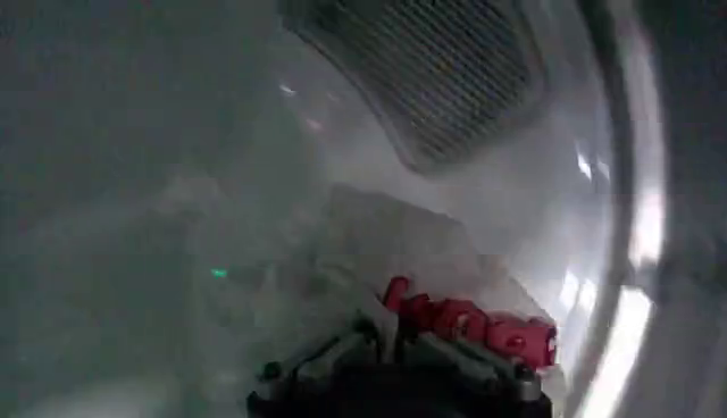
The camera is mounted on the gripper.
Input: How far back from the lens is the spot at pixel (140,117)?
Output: ~19.2 centimeters
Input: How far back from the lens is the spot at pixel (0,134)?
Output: ~17.1 centimeters
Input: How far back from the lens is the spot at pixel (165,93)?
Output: ~19.3 centimeters
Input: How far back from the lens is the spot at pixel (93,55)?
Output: ~17.9 centimeters
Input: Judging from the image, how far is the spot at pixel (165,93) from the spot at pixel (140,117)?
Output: ~1.8 centimeters
